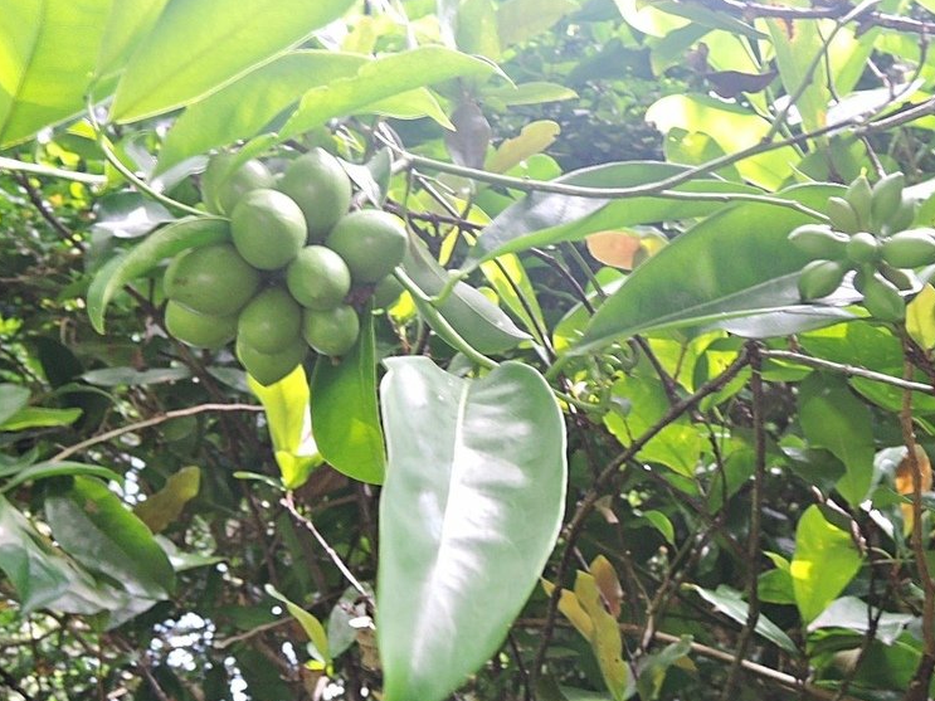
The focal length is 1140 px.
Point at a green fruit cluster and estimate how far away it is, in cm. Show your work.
Location: (282, 266)
Edges: (176, 337), (380, 212)
Size in pixels = sqrt((380 - 176)^2 + (337 - 212)^2) = 239 px
True size: about 5.2 cm
Distance from the camera = focal length * true size / size in pixels = 1140 * 5.2 / 239 = 24.8 cm
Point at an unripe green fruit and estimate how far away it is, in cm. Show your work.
Location: (210, 280)
Edges: (164, 278), (257, 281)
Size in pixels = sqrt((257 - 164)^2 + (281 - 278)^2) = 93 px
True size: about 2.0 cm
Distance from the camera = focal length * true size / size in pixels = 1140 * 2.0 / 93 = 24.5 cm
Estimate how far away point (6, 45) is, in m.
0.230
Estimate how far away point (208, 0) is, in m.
0.228
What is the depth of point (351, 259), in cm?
24.7
